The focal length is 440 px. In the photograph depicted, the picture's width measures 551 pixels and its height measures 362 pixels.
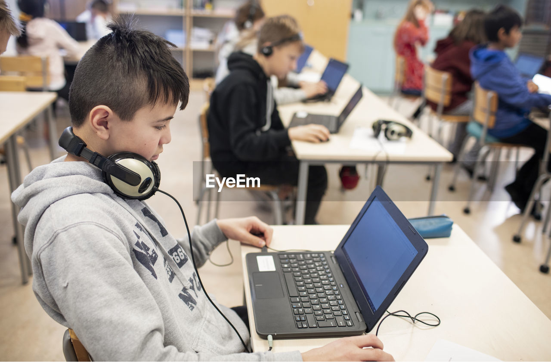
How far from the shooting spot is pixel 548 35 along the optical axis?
198 inches

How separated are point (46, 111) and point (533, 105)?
9.10ft

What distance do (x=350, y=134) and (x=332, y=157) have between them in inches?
11.3

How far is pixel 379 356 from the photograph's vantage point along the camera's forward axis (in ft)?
2.32

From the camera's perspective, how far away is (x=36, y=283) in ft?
2.18

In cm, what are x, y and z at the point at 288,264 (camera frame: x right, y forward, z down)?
(3, 99, 19)

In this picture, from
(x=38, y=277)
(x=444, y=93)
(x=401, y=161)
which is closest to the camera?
(x=38, y=277)

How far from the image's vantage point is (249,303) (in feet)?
2.90

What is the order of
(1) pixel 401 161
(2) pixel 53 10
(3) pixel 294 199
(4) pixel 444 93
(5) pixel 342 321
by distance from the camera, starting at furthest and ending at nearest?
1. (2) pixel 53 10
2. (4) pixel 444 93
3. (3) pixel 294 199
4. (1) pixel 401 161
5. (5) pixel 342 321

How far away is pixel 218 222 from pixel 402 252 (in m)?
0.50

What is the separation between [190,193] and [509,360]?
2227 millimetres

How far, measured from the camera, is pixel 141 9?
5.09 metres

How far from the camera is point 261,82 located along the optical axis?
206cm

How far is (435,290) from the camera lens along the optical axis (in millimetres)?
928

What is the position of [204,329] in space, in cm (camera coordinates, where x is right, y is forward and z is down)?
(-14, 86, 29)

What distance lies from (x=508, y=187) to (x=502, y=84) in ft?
2.07

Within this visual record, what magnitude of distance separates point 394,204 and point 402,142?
1130mm

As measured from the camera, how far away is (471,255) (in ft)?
3.46

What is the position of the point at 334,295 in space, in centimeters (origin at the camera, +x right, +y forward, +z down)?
(12, 89, 23)

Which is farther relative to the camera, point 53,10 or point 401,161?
point 53,10

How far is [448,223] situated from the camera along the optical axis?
1.11 m

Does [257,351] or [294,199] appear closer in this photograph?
[257,351]

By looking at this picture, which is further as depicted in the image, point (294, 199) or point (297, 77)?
point (297, 77)
